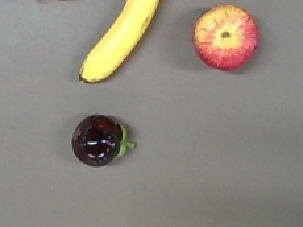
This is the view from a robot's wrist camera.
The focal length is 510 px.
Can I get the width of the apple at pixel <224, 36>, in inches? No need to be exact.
My estimate is 3 in.
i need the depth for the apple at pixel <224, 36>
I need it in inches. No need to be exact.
That's 22 in.
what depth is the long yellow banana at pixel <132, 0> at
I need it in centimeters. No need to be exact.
I'd estimate 57 cm.
